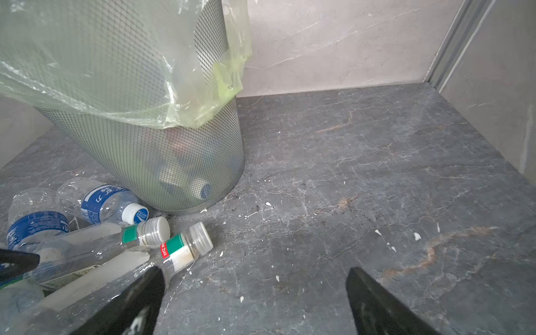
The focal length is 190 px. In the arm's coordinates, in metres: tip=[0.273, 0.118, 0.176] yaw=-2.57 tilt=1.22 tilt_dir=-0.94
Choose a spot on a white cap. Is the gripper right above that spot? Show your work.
White cap: pixel (153, 229)
Spot straight below the gripper: (274, 319)
Gap right in the image ≈ -0.159 m
Gap up in the image ≈ 0.094 m
Image right, in the arm's axes = (cos(yaw), sin(yaw)) = (cos(-2.57), sin(-2.57)) = (-0.841, -0.541)
Image up, in the arm's axes = (-sin(yaw), cos(yaw)) = (0.541, -0.841)
Move = gap right × image right + gap up × image up = -0.159 × (-0.841, -0.541) + 0.094 × (0.541, -0.841) = (0.185, 0.007) m
Target = tip + move = (0.273, 0.118) + (0.185, 0.007) = (0.458, 0.125) m
Distance to move = √(0.185² + 0.007²) = 0.185 m
Lined up (within 0.02 m)? 0.185 ≥ 0.02, so no
